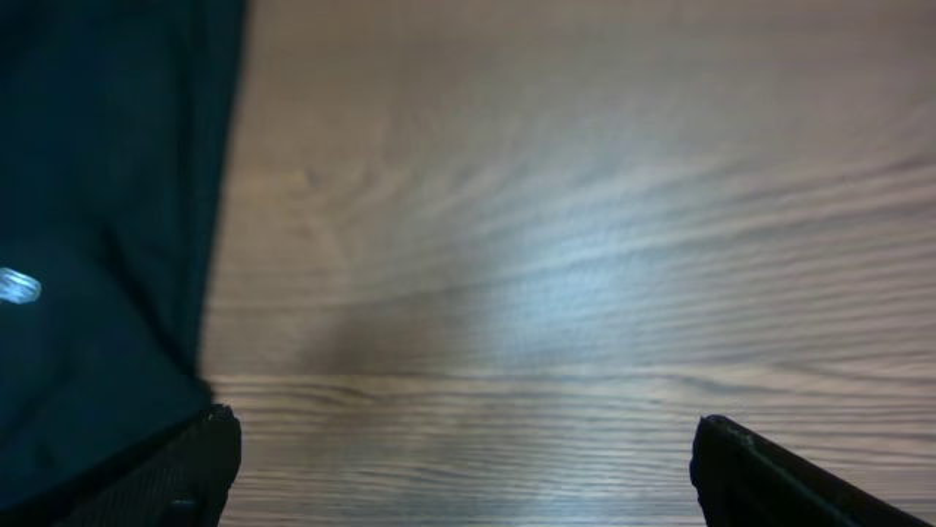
**Question:** How do I reposition the tool tip sideways and up or down so it's aimed at the black garment at (119, 66)? Measure in cm.
**Answer:** 21.4 centimeters left and 5.5 centimeters up

